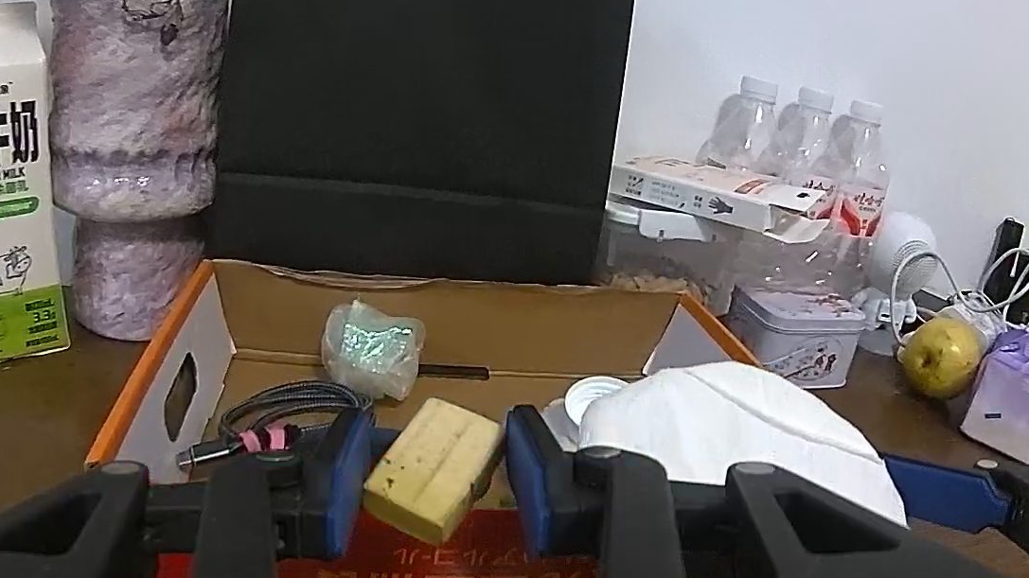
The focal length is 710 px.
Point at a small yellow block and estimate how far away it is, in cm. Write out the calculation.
Location: (434, 470)
Endpoints: (395, 442), (477, 496)
Apparent size = √((477 - 395)² + (496 - 442)²) = 98 px
Actual size ≈ 2.1 cm
Distance = focal length × actual size / apparent size = 710 × 2.1 / 98 = 15.2 cm
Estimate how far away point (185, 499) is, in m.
0.09
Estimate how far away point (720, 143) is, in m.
0.56
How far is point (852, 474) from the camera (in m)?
0.17
